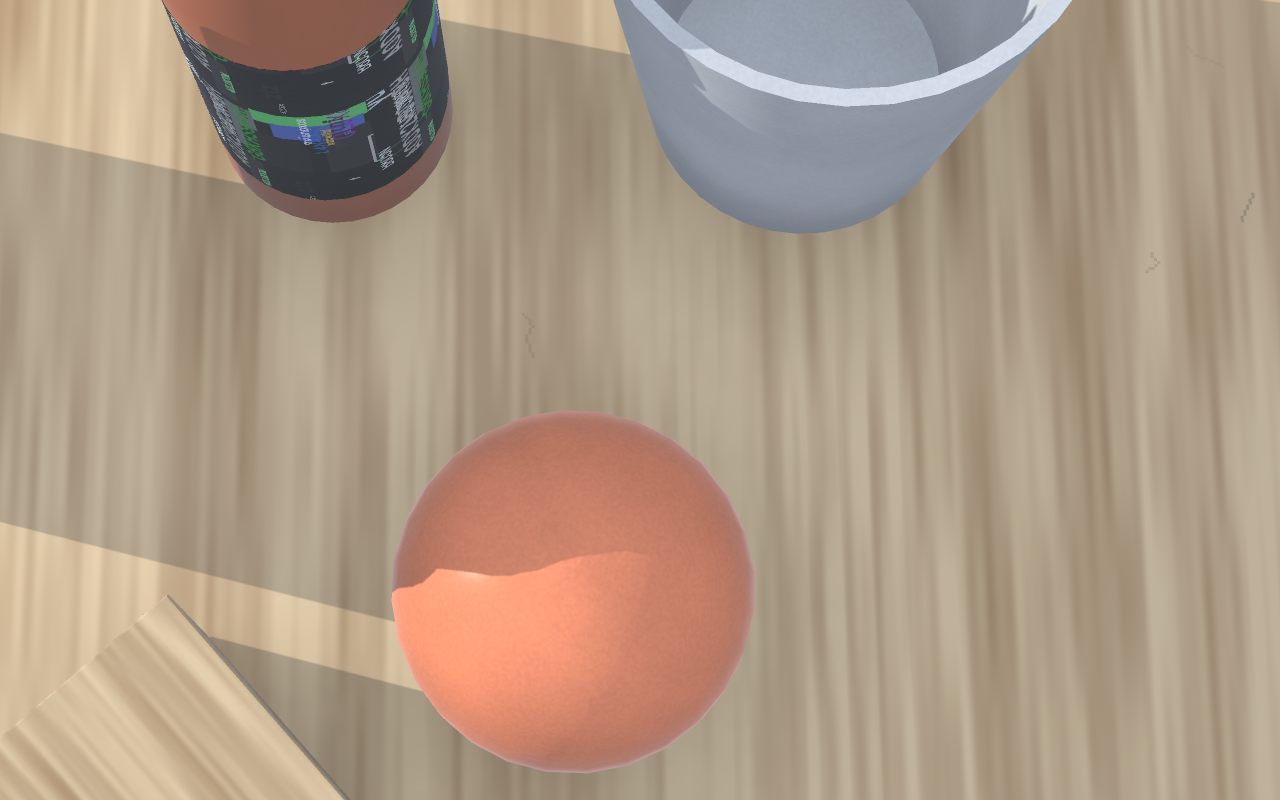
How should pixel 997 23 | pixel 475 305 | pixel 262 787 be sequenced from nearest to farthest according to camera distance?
pixel 262 787 → pixel 997 23 → pixel 475 305

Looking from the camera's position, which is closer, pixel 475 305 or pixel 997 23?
pixel 997 23

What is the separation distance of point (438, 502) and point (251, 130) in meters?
0.08

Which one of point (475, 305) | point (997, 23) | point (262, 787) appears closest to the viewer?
point (262, 787)

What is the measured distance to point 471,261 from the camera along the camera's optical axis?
53.8 centimetres

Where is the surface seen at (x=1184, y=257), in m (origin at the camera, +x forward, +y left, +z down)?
(0.540, -0.111, -0.029)

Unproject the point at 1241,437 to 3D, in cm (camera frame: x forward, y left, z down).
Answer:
(53.1, -12.1, 0.8)

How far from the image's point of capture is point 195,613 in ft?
1.71

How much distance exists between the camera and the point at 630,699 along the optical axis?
46.2 centimetres

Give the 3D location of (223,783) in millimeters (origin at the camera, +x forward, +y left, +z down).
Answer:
(463, 73, 67)

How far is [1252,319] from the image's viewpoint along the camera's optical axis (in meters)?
0.54

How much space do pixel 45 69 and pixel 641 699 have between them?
0.19 metres

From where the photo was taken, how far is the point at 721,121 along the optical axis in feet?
1.52

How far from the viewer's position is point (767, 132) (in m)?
0.46

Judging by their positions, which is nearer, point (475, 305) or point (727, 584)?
point (727, 584)

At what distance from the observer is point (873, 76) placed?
54.4 cm

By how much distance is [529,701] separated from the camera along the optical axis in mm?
461

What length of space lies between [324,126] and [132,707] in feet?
0.36

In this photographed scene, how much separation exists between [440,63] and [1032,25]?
0.13 metres

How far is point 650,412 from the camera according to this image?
1.741 feet

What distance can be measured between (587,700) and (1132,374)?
0.14 m

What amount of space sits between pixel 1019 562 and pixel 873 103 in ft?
0.43
